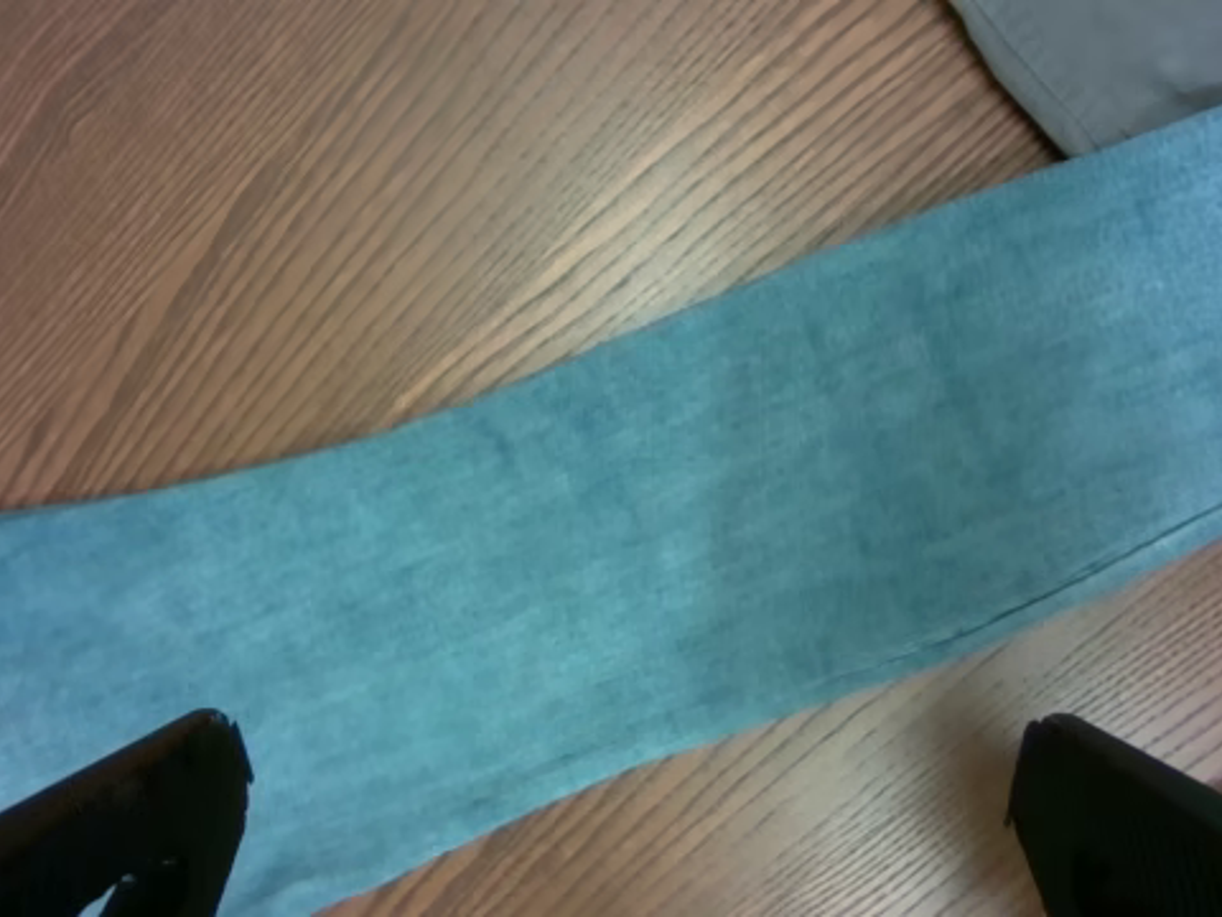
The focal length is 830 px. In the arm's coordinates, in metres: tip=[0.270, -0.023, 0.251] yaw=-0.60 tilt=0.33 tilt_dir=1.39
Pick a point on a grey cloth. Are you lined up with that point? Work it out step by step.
Grey cloth: at (1095, 62)
Where the gripper would land: (719, 460)
Gap right in the picture ≈ 0.133 m
Gap up in the picture ≈ 0.149 m
Picture right, in the arm's axes = (cos(yaw), sin(yaw)) = (cos(-0.60), sin(-0.60)) = (0.825, -0.565)
Picture up, in the arm's axes = (-sin(yaw), cos(yaw)) = (0.565, 0.825)
Move = gap right · picture right + gap up · picture up = 0.133 · (0.825, -0.565) + 0.149 · (0.565, 0.825) = (0.194, 0.048) m
Target = tip + move = (0.270, -0.023) + (0.194, 0.048) = (0.464, 0.025) m
Distance to move = √(0.194² + 0.048²) = 0.200 m
Lined up (within 0.02 m)? 0.200 ≥ 0.02, so no
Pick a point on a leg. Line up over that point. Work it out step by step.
Leg: at (711, 510)
Where the gripper would land: (719, 460)
Gap right in the picture ≈ -0.002 m
Gap up in the picture ≈ -0.022 m
Picture right, in the arm's axes = (cos(yaw), sin(yaw)) = (cos(-0.60), sin(-0.60)) = (0.825, -0.565)
Picture up, in the arm's axes = (-sin(yaw), cos(yaw)) = (0.565, 0.825)
Move = gap right · picture right + gap up · picture up = -0.002 · (0.825, -0.565) + (-0.022) · (0.565, 0.825) = (-0.014, -0.017) m
Target = tip + move = (0.270, -0.023) + (-0.014, -0.017) = (0.256, -0.040) m
Distance to move = √((-0.014)² + (-0.017)²) = 0.022 m
Lined up before the move (within 0.02 m)? 0.022 ≥ 0.02, so no
